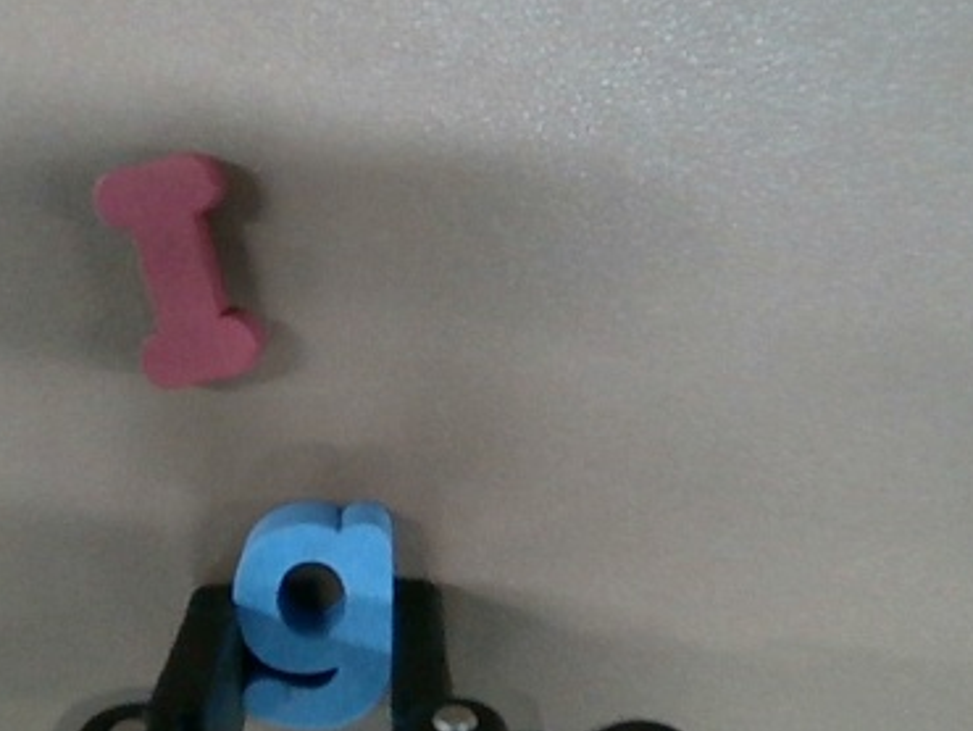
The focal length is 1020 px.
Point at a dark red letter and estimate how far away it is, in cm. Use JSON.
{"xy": [182, 272], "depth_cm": 14.1}
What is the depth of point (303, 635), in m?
0.14
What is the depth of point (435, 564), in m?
0.15
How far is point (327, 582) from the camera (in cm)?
15.5
